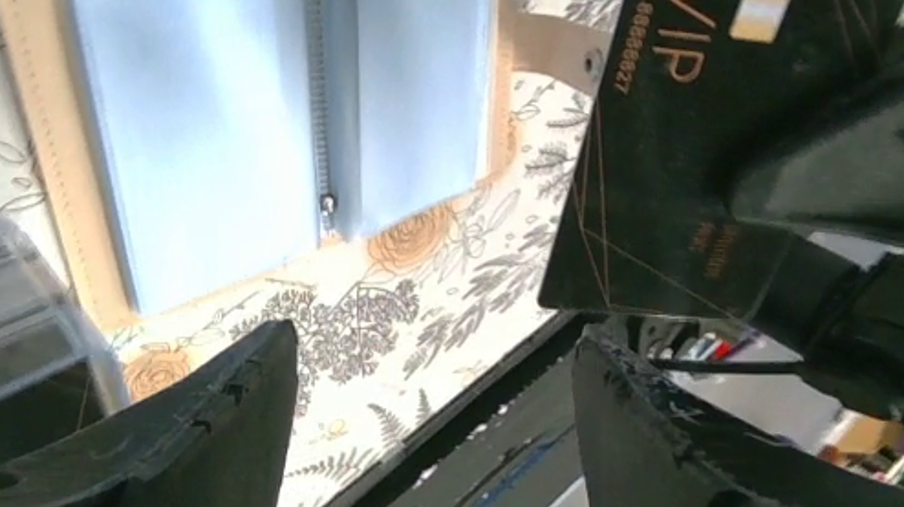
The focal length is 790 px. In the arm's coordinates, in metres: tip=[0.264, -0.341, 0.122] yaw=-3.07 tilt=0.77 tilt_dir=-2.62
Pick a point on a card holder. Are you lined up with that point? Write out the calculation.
Card holder: at (290, 75)
Going straight down, the gripper lands at: (194, 161)
Gap right in the image: about 0.031 m
Gap up in the image: about 0.017 m
Image right, in the arm's axes = (cos(yaw), sin(yaw)) = (cos(-3.07), sin(-3.07)) = (-0.997, -0.072)
Image up, in the arm's axes = (-sin(yaw), cos(yaw)) = (0.072, -0.997)
Move = gap right * image right + gap up * image up = 0.031 * (-0.997, -0.072) + 0.017 * (0.072, -0.997) = (-0.030, -0.019) m
Goal = tip + move = (0.264, -0.341) + (-0.030, -0.019) = (0.234, -0.360) m
Length of the move = sqrt((-0.030)^2 + (-0.019)^2) = 0.036 m
Lined up (within 0.02 m)? 0.036 >= 0.02, so no
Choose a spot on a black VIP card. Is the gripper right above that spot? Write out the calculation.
Black VIP card: at (753, 30)
Going straight down, the gripper lands at: (194, 161)
Gap right in the image: about 0.068 m
Gap up in the image: about 0.049 m
Image right, in the arm's axes = (cos(yaw), sin(yaw)) = (cos(-3.07), sin(-3.07)) = (-0.997, -0.072)
Image up, in the arm's axes = (-sin(yaw), cos(yaw)) = (0.072, -0.997)
Move = gap right * image right + gap up * image up = 0.068 * (-0.997, -0.072) + 0.049 * (0.072, -0.997) = (-0.064, -0.054) m
Goal = tip + move = (0.264, -0.341) + (-0.064, -0.054) = (0.200, -0.395) m
Length of the move = sqrt((-0.064)^2 + (-0.054)^2) = 0.084 m
Lined up (within 0.02 m)? 0.084 >= 0.02, so no
